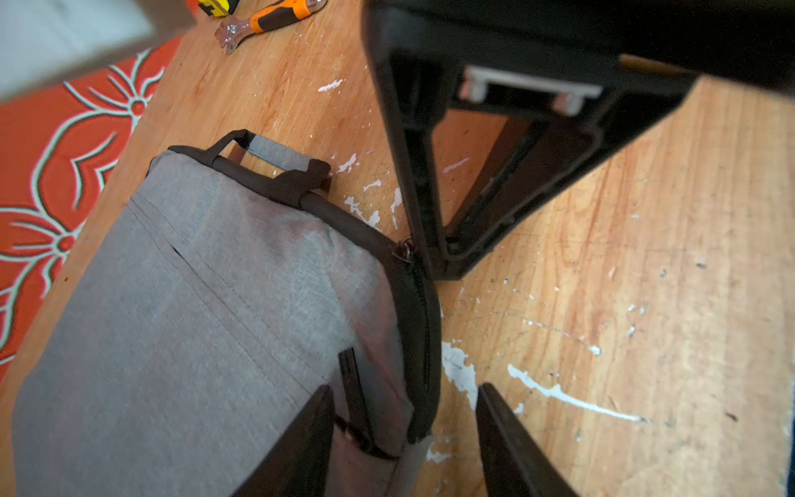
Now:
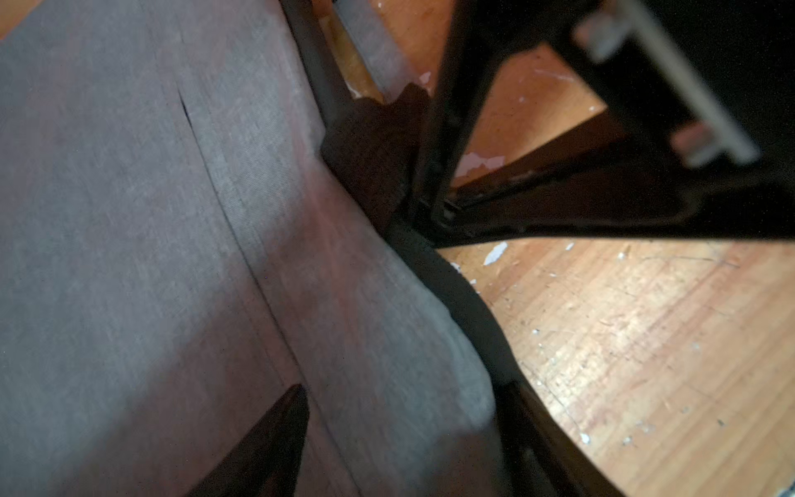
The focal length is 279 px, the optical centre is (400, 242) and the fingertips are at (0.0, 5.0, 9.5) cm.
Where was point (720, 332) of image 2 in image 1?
[647, 194]
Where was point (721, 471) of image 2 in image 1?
[731, 309]
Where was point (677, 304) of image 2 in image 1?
[600, 193]
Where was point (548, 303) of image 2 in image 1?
[504, 253]
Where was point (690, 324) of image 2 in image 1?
[620, 202]
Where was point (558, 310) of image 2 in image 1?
[514, 253]
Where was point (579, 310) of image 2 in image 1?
[530, 244]
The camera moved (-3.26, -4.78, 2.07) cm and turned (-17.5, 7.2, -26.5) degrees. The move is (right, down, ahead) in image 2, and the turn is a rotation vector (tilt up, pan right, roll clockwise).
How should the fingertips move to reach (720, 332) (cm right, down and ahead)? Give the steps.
In image 1: (647, 194)
Lens distortion: small
With the camera's turn undone = (647, 194) rotated by (17.5, -7.2, 26.5) degrees = (613, 218)
Disparity in y = 218 - 332 = -114 px
Pixels from centre = 218 - 242 = -24 px
Depth = (focal length · move down - pixels from centre · move ahead) / disparity = (279 · (-4.78) - (-24) · 2.07) / (-114) = (-1333.62 - (-49.68)) / (-114) = -1283.94 / (-114) = 11.3 cm
Right of the camera ≈ 13.0 cm
Down from the camera ≈ 3.4 cm
Offset = (right, down, depth) - fingertips = (13.0, 3.4, 11.3) - (0.0, 5.0, 9.5) = (13.0, -1.6, 1.8) cm
Between the fingers? no
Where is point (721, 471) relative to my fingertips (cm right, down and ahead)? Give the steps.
In image 1: (731, 309)
Lens distortion: small, but non-square pixels can throw off triangulation
Depth by eye ≈ 11.5 cm
Right of the camera ≈ 13.3 cm
Down from the camera ≈ 8.9 cm
Offset = (right, down, depth) - fingertips = (13.3, 8.9, 11.5) - (0.0, 5.0, 9.5) = (13.3, 3.9, 2.0) cm
Between the fingers? no
